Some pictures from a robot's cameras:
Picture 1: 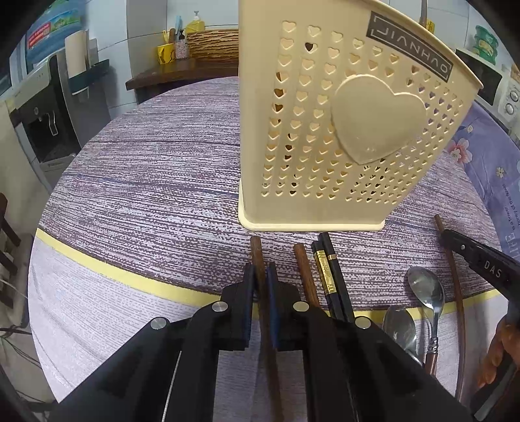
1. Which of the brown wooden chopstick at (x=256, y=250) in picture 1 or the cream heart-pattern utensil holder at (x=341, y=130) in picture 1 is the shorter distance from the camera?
the cream heart-pattern utensil holder
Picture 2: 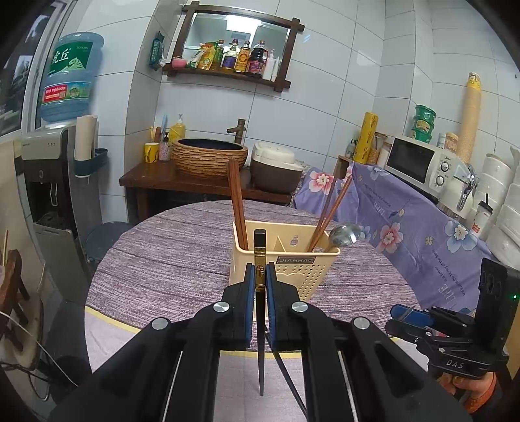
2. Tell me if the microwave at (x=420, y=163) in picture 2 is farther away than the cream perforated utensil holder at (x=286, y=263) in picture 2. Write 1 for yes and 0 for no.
1
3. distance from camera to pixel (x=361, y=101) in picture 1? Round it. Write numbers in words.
seven centimetres
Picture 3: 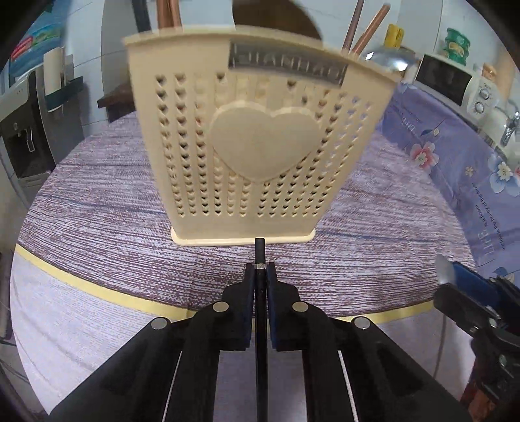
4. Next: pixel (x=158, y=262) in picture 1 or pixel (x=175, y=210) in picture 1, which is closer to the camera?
pixel (x=158, y=262) in picture 1
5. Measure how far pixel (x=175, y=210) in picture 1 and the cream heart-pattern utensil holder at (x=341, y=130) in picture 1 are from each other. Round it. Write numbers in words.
thirteen centimetres
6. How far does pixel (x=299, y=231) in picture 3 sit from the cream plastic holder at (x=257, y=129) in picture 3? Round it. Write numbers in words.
eleven centimetres
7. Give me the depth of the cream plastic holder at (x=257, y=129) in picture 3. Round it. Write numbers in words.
nine centimetres
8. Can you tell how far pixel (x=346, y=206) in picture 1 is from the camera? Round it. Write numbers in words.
thirteen centimetres
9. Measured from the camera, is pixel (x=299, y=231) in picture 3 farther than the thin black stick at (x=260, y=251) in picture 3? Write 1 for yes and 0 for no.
1
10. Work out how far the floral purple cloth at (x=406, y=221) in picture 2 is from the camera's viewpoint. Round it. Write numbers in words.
seventy-three centimetres
